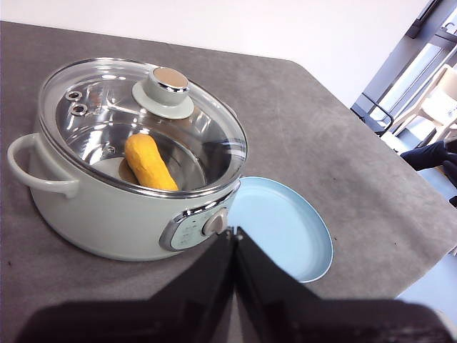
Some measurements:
Suppose a camera move to centre the lid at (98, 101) is too small. Which side of centre will the lid still be on, left or right?

left

To keep the lid in the shot while discarding one half, right or left, which half goes?

right

